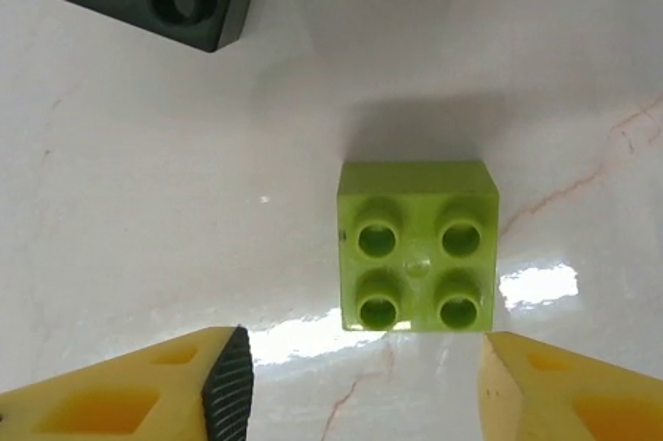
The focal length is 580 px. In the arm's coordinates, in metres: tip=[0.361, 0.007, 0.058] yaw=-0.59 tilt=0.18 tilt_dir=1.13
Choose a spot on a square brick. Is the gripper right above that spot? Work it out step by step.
Square brick: pixel (417, 242)
Going straight down, the gripper lands at: (365, 289)
Offset right in the picture ≈ 0.011 m
Offset up in the picture ≈ 0.009 m
Picture right, in the arm's axes = (cos(yaw), sin(yaw)) = (cos(-0.59), sin(-0.59)) = (0.831, -0.556)
Picture up, in the arm's axes = (-sin(yaw), cos(yaw)) = (0.556, 0.831)
Move = offset right × picture right + offset up × picture up = 0.011 × (0.831, -0.556) + 0.009 × (0.556, 0.831) = (0.014, 0.001) m
Target = tip + move = (0.361, 0.007) + (0.014, 0.001) = (0.375, 0.008) m
Length of the move = √(0.014² + 0.001²) = 0.014 m
Lined up (within 0.02 m)? 0.014 < 0.02, so yes
